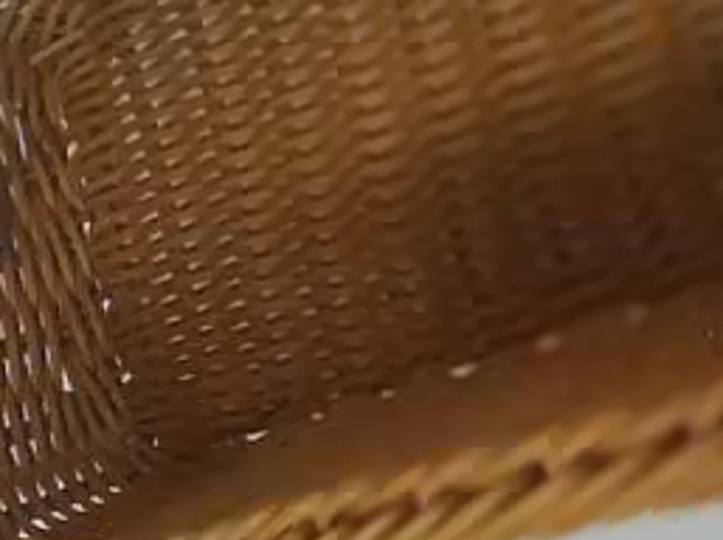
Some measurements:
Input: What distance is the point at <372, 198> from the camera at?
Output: 365 mm
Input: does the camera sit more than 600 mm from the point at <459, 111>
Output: no
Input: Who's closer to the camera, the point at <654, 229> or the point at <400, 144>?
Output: the point at <654, 229>
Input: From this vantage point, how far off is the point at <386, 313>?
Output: 361 mm
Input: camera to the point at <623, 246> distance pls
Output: 315 mm
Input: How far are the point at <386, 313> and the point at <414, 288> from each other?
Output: 11 mm
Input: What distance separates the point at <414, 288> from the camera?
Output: 355 mm
